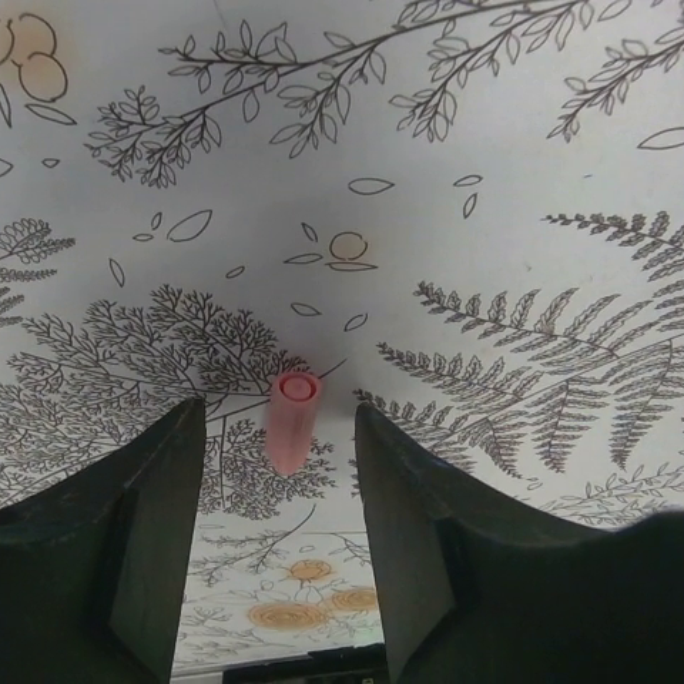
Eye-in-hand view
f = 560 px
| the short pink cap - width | 1.2 cm |
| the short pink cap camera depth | 13.9 cm |
